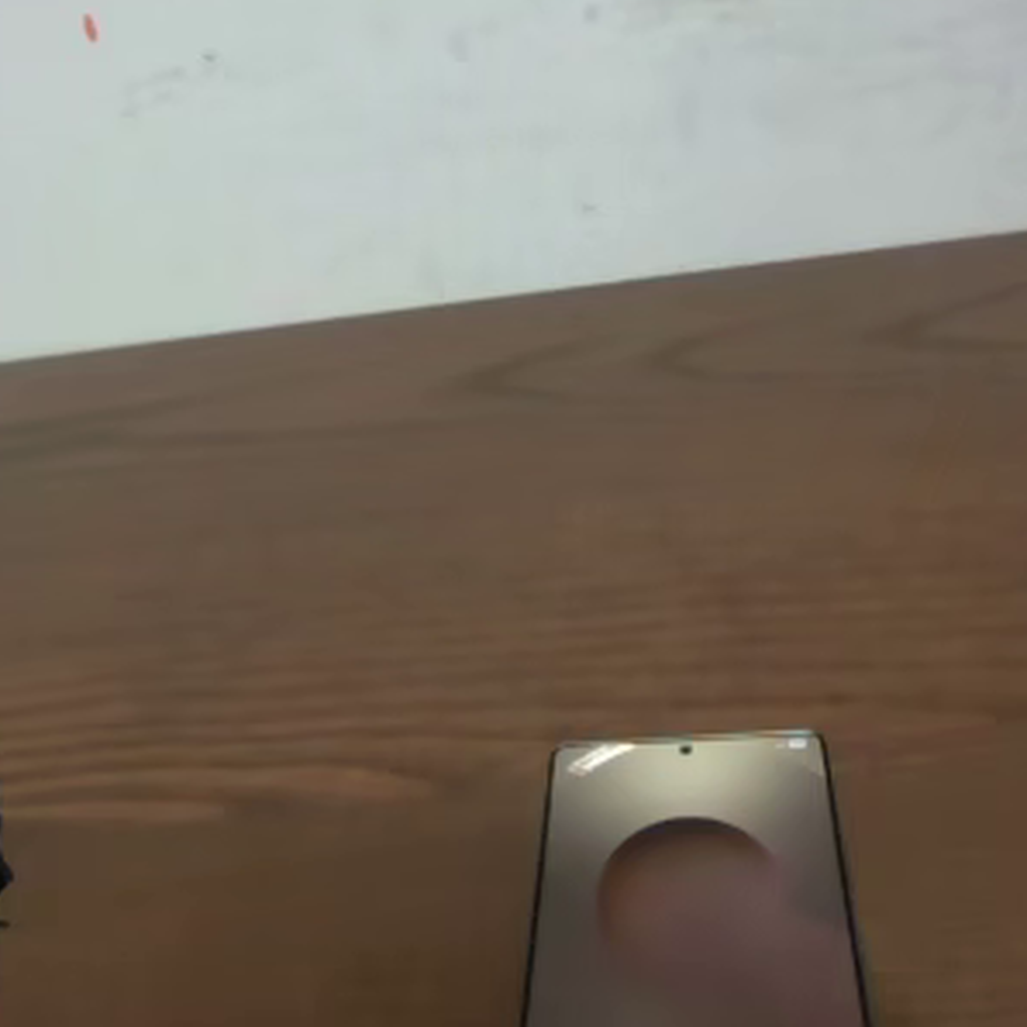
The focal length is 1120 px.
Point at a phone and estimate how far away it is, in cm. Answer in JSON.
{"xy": [697, 983], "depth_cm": 26.1}
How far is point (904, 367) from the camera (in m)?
0.498
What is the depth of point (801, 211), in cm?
59.8
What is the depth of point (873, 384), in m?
0.487
